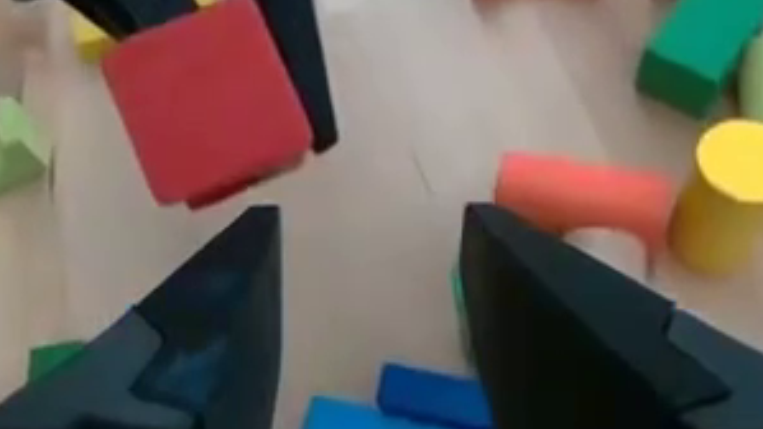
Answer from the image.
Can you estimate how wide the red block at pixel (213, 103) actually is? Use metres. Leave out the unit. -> 0.029
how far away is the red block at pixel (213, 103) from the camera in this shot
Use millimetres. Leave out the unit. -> 146
